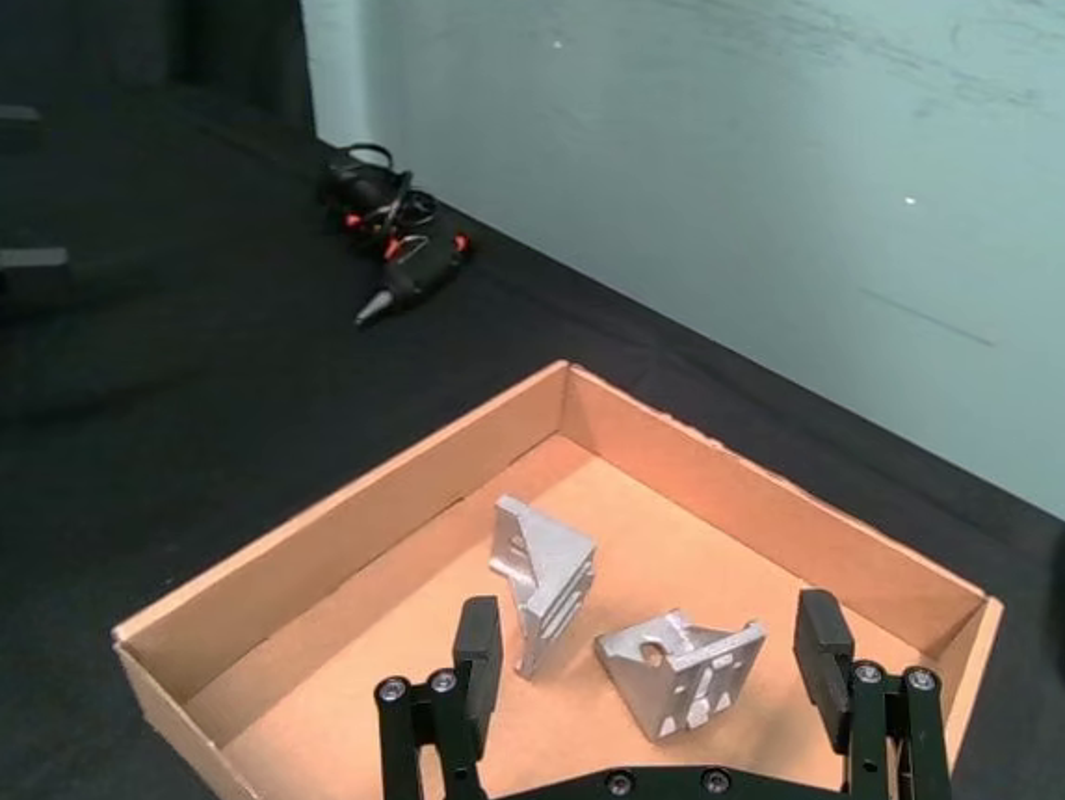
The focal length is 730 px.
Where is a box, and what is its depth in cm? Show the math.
Position in the image: (253, 666)
Edge pixels: (147, 607), (930, 562)
Apparent span = √((930 - 147)² + (607 - 562)²) = 784 px
Actual span ≈ 25.8 cm
Depth = focal length · actual span / apparent span = 730 · 25.8 / 784 = 24.0 cm
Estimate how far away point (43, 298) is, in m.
0.383
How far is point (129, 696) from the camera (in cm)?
22.3
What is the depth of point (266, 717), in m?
0.223
